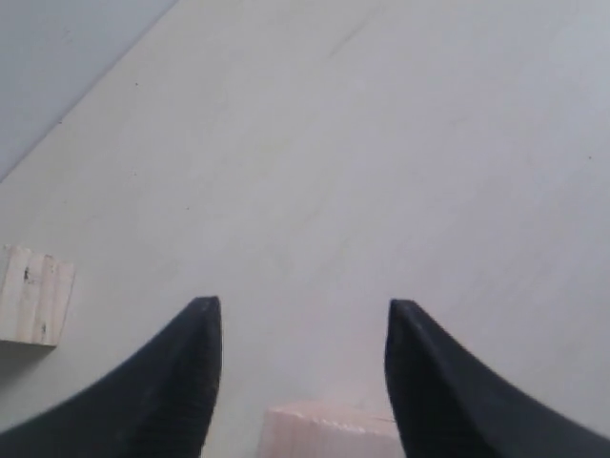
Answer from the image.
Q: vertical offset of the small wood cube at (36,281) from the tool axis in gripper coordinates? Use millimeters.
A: It's 60 mm down in the gripper's frame.
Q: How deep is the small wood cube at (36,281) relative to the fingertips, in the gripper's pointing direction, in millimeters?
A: Still 134 mm.
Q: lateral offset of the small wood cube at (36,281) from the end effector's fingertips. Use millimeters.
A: Approximately 152 mm to the left.
